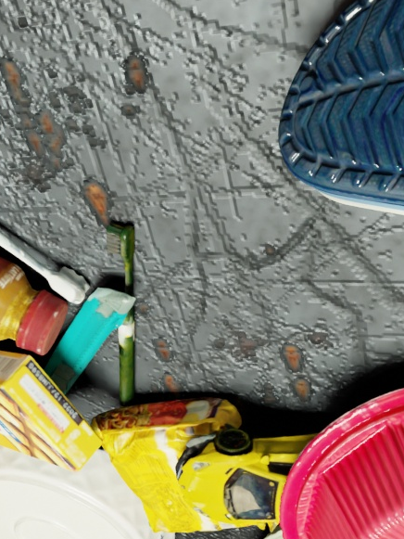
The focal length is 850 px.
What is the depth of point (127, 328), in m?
0.569
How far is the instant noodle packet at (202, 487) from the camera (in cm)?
62.0
